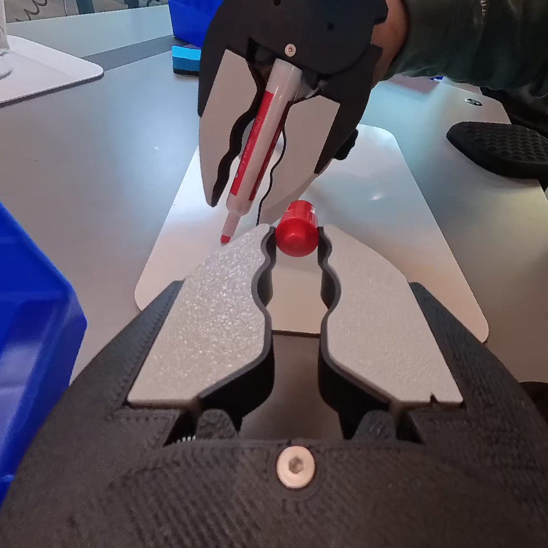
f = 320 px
Between the surface at column 248, row 30 and the surface at column 517, row 335, what's the distance? -> 25.5 centimetres
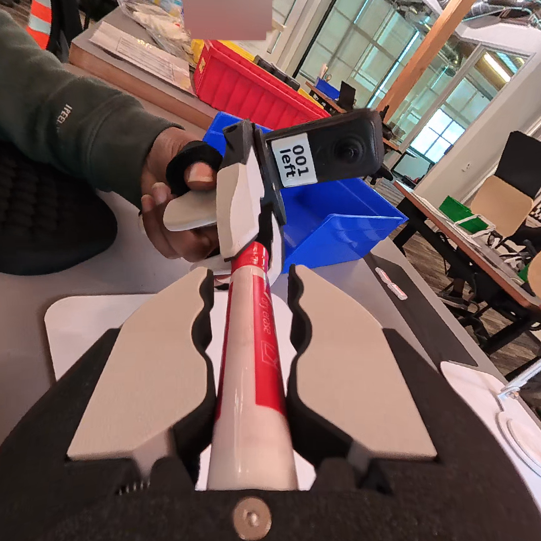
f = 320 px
Between the surface at column 534, row 216 and the surface at column 123, row 338, what's the distance? -> 307.7 centimetres
